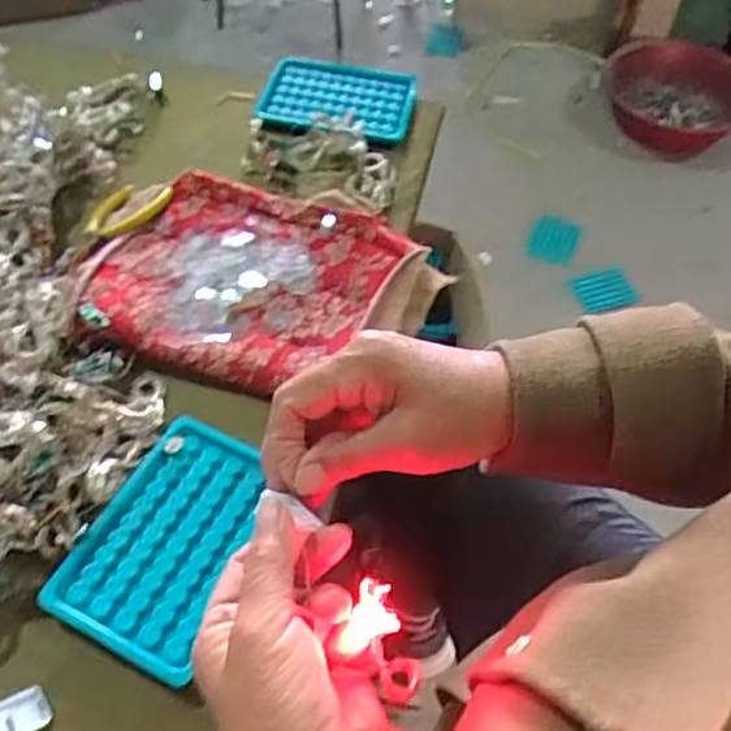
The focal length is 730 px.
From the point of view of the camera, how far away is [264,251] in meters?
0.52

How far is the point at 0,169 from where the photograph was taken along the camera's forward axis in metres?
0.52

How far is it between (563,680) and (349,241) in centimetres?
35.0

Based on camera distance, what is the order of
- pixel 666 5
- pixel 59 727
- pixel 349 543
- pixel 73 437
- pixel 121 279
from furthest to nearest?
pixel 666 5, pixel 121 279, pixel 73 437, pixel 59 727, pixel 349 543

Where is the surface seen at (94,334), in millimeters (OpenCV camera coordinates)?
(-174, -20, 469)

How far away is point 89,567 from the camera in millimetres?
396

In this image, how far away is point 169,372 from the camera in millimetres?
479

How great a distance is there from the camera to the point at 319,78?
64.2cm

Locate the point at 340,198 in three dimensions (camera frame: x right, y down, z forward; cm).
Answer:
(-1.9, -12.5, 54.4)

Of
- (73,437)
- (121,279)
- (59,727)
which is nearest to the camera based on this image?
(59,727)

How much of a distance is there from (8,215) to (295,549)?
353mm

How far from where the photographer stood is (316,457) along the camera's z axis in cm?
32.9

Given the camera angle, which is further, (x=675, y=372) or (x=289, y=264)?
(x=289, y=264)

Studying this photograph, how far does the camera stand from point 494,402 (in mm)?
322

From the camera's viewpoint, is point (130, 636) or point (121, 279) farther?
point (121, 279)

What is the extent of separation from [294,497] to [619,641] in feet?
0.50

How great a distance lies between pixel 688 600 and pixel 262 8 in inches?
87.47

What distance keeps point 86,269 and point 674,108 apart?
5.288ft

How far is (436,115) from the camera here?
0.66 metres

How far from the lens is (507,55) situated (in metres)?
1.99

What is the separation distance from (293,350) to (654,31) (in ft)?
5.19

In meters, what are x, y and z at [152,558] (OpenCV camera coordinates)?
(-0.118, 0.107, 0.404)

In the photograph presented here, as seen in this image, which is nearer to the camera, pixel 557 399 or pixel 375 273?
pixel 557 399
